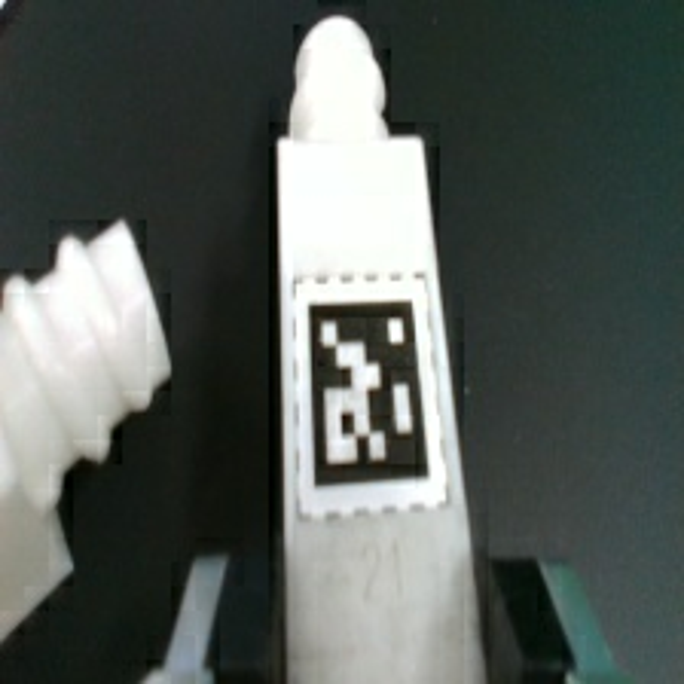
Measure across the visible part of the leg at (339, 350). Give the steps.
Actual size ≈ 2.7 cm
Opposite edges: (282, 352), (444, 348)
Size in the image = sqrt((444 - 282)^2 + (352 - 348)^2) = 162 px
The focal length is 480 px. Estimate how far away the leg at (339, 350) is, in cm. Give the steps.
Depth = focal length * actual size / size in the image = 480 * 2.7 / 162 = 8.0 cm
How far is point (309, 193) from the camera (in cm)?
8.6
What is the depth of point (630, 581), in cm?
11.9
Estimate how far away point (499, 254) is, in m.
0.139
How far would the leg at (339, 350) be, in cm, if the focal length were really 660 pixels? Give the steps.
Depth = focal length * actual size / size in the image = 660 * 2.7 / 162 = 11.0 cm
